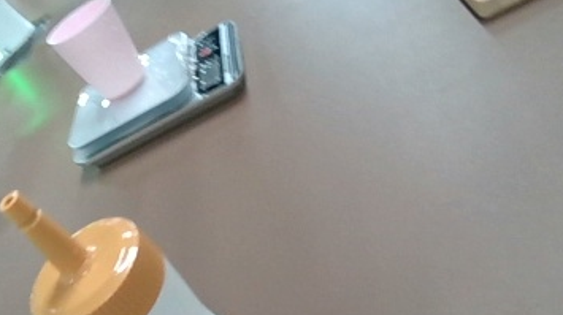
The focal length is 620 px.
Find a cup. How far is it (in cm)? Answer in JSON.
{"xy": [94, 41], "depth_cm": 59.9}
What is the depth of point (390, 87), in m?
0.488
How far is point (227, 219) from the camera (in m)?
0.482
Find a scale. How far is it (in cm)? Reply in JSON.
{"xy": [192, 73], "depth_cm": 63.9}
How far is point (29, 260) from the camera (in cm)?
60.3
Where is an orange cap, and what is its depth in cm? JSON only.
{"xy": [97, 287], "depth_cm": 22.2}
